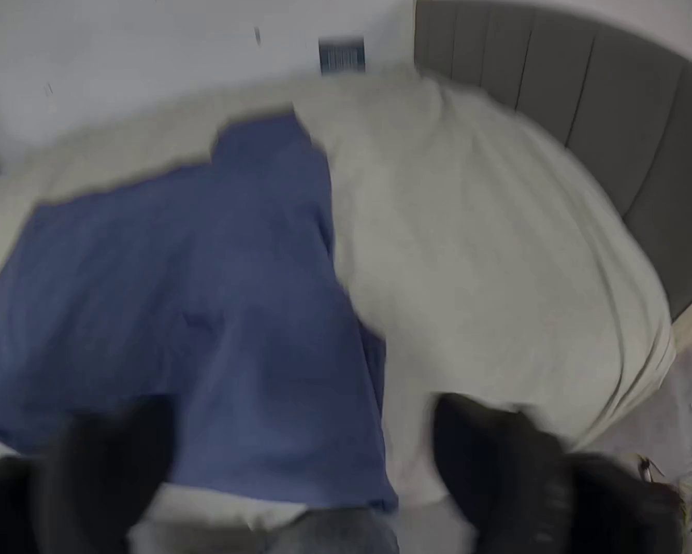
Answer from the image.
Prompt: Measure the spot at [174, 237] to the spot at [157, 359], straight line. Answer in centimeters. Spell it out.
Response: sixteen centimetres

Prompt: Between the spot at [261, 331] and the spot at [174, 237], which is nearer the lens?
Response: the spot at [261, 331]

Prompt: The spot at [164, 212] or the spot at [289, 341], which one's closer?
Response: the spot at [289, 341]

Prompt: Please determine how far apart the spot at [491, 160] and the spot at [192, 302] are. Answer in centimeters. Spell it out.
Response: forty-six centimetres

